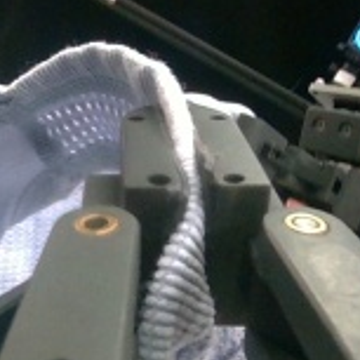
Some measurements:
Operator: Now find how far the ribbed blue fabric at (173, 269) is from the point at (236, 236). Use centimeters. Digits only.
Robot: 1.4
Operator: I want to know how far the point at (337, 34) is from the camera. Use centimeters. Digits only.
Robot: 119.6
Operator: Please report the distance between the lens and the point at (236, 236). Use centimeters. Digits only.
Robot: 9.3
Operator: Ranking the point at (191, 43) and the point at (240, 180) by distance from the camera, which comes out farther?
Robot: point at (191, 43)
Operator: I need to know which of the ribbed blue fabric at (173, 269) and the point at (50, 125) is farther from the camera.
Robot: point at (50, 125)
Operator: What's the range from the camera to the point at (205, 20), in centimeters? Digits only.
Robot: 127.4
